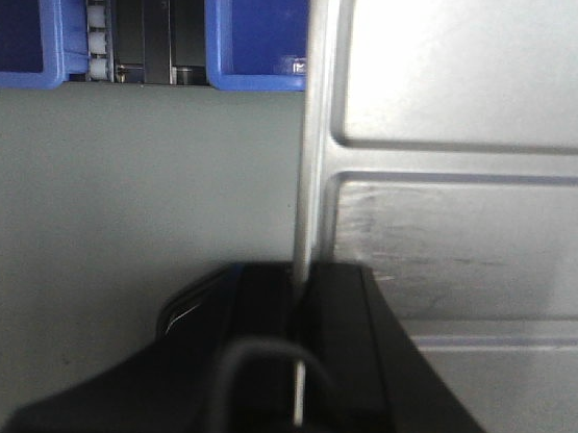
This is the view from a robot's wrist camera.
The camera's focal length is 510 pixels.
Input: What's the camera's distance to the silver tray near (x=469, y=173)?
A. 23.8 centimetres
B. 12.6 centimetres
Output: B
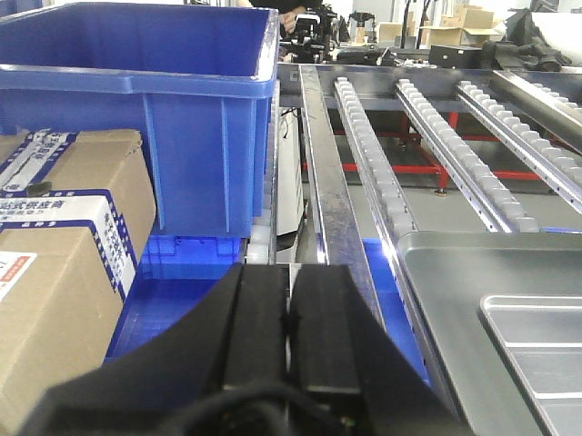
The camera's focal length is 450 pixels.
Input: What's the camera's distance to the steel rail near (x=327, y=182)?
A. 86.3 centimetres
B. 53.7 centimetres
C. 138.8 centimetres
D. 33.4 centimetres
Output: B
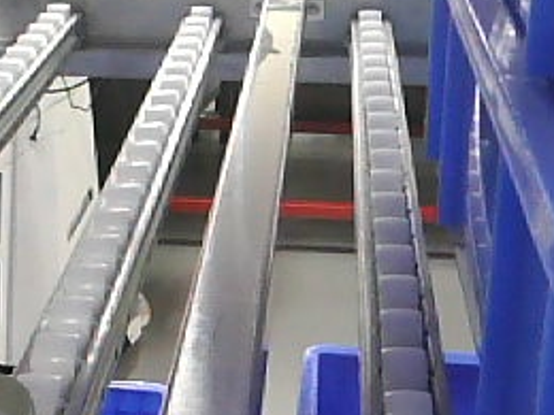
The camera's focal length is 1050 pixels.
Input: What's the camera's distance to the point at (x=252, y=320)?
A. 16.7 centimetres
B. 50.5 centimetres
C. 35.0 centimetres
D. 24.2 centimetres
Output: B
